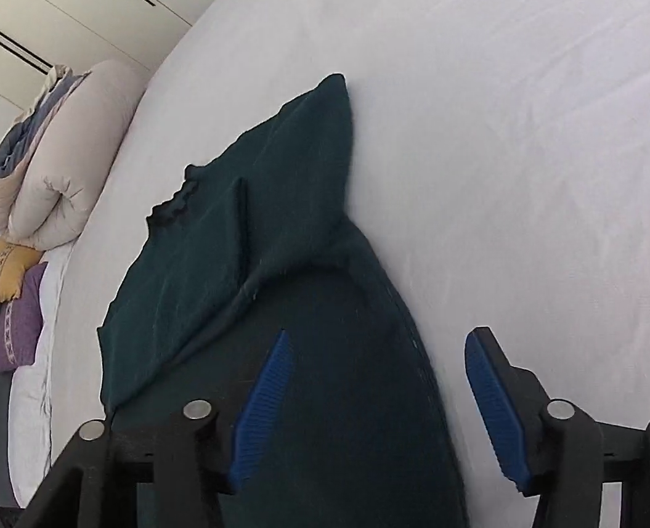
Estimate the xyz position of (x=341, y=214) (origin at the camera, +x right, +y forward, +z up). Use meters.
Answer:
(0.011, 0.259, 0.034)

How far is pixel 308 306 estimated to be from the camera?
254mm

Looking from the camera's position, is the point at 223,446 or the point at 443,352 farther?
the point at 443,352

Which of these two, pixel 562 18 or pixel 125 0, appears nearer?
pixel 562 18

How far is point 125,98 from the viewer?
4.328 feet

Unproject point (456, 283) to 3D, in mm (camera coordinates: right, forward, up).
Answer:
(69, 194, -11)

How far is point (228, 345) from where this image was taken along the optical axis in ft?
1.009

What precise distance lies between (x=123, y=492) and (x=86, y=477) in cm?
1.1

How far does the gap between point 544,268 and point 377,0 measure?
0.346m

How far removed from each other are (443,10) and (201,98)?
1.721 ft

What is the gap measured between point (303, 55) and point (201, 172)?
0.631ft

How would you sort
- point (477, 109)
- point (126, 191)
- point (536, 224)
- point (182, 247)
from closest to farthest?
point (536, 224) < point (477, 109) < point (182, 247) < point (126, 191)

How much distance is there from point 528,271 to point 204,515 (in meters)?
0.168

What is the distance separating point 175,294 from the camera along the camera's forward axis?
1.280 feet

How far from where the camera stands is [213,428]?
0.252 ft

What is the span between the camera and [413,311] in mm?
207

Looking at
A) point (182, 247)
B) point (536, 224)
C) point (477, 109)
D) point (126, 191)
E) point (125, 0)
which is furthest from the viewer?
point (125, 0)

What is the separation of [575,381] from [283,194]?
24.9 centimetres

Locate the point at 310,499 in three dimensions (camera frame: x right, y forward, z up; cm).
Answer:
(-1.3, 20.0, -14.2)

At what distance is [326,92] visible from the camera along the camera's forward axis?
31.5 cm

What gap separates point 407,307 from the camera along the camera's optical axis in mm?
206

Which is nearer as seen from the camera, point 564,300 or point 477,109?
point 564,300

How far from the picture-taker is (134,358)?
443 mm
